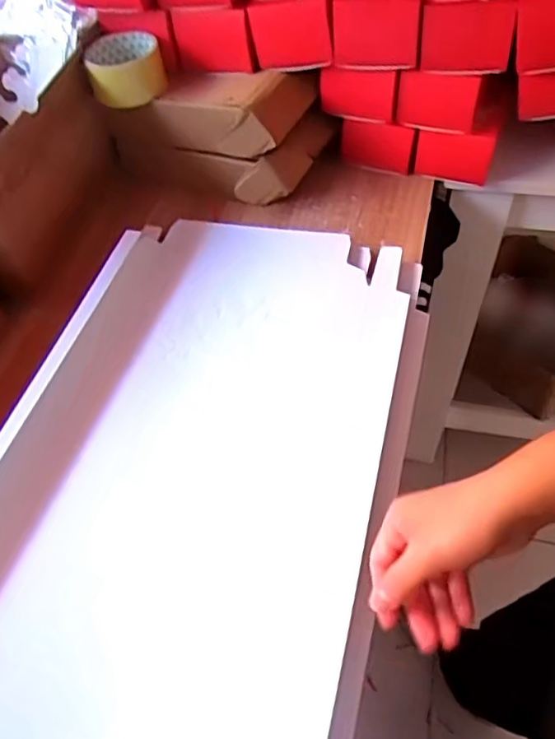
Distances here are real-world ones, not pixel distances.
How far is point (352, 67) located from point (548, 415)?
844mm

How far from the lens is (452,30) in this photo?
589mm

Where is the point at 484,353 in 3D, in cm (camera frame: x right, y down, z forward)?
(44.4, -3.4, 124.6)

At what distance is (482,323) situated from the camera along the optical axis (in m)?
1.251

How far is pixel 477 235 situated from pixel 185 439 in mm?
877

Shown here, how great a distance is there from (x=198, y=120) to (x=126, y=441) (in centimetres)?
35.8

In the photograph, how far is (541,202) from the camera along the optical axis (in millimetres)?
750

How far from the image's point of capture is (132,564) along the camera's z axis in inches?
20.84

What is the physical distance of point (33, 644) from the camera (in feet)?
1.563

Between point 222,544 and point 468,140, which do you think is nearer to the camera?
point 222,544

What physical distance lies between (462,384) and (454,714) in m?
0.639

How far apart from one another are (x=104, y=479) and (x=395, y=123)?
0.519 metres

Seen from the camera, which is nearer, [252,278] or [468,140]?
[252,278]

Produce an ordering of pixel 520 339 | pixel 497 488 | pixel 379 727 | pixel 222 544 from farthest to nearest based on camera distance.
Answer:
pixel 520 339
pixel 379 727
pixel 222 544
pixel 497 488

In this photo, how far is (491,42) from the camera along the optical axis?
0.580 m

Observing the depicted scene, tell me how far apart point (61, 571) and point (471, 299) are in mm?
1006

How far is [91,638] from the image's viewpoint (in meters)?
0.490

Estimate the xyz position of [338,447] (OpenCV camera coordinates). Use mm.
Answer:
(62, 79, 588)

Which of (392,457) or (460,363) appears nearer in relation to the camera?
(392,457)

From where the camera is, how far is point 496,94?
2.070 ft

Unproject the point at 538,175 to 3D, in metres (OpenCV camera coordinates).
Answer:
(0.324, -0.240, 0.720)

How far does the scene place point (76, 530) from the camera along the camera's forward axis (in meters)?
0.534

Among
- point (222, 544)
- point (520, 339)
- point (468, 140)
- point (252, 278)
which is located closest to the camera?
point (222, 544)
